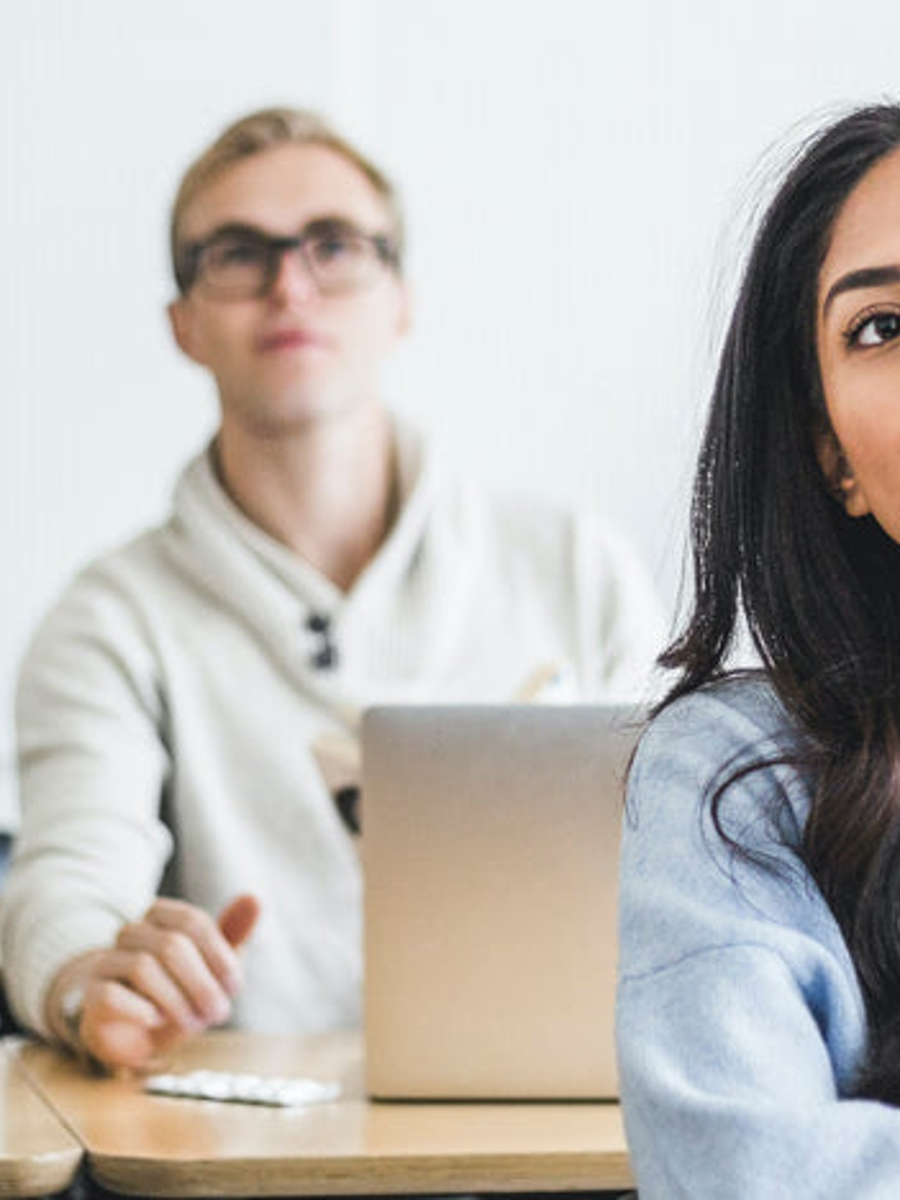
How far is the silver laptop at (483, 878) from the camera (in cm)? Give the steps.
Edge pixels: (497, 707), (497, 1102)
Actual span: about 28.3 cm
Span in the image = 1102 - 707 = 395 px
Focal length: about 2920 px
Depth = focal length * actual span / span in the image = 2920 * 28.3 / 395 = 209.2 cm
